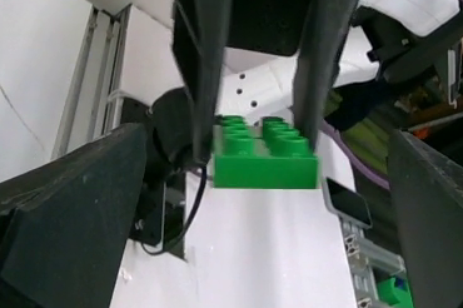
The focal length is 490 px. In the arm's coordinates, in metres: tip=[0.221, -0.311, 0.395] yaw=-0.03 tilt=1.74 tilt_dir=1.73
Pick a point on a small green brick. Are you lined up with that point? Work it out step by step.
Small green brick: pixel (267, 157)
Where the gripper would land if it went straight down: (254, 144)
Offset right in the image ≈ 0.002 m
Offset up in the image ≈ -0.007 m
Image right, in the arm's axes = (cos(yaw), sin(yaw)) = (cos(-0.03), sin(-0.03)) = (1.000, -0.030)
Image up, in the arm's axes = (-sin(yaw), cos(yaw)) = (0.030, 1.000)
Move = offset right × image right + offset up × image up = 0.002 × (1.000, -0.030) + (-0.007) × (0.030, 1.000) = (0.002, -0.007) m
New position = tip + move = (0.221, -0.311) + (0.002, -0.007) = (0.223, -0.318) m
Length of the move = √(0.002² + (-0.007)²) = 0.007 m
Lined up (within 0.02 m)? 0.007 < 0.02, so yes
